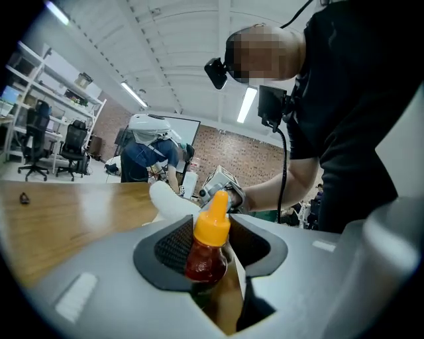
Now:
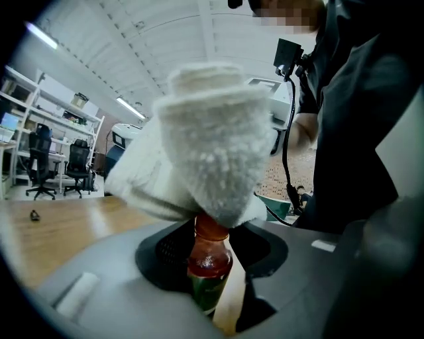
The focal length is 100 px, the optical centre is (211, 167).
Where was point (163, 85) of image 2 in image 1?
[170, 76]
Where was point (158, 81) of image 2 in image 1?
[166, 71]
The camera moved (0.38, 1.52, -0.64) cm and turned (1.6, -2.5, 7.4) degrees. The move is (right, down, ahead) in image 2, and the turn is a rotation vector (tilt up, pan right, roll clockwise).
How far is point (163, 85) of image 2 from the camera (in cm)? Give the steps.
Same point in image 1: (170, 76)
Lens distortion: too large to triangulate
Depth ≈ 202.0 cm
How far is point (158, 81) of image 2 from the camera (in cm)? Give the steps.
Same point in image 1: (166, 71)
Lens distortion: too large to triangulate
Depth ≈ 187.4 cm
